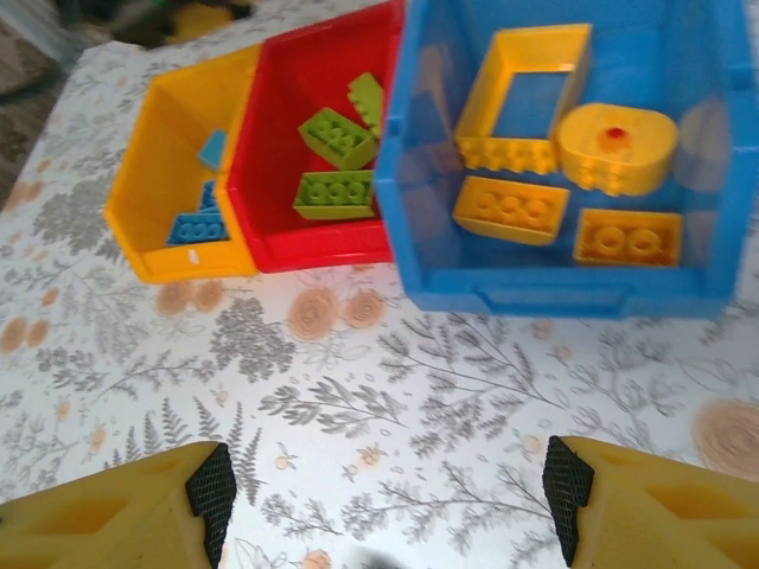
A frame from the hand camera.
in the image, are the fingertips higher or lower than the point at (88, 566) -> Higher
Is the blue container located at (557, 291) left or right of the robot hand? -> Right
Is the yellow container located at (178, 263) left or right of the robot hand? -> Left
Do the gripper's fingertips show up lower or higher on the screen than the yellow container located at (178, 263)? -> Lower
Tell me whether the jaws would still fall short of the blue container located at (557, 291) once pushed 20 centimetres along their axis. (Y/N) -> N
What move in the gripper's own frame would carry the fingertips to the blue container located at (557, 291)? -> 8.5 centimetres to the right, then 2.7 centimetres down, then 13.3 centimetres forward
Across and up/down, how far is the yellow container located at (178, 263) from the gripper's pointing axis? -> 16.0 centimetres to the left, then 6.7 centimetres down
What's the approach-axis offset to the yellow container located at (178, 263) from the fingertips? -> 26.8 centimetres
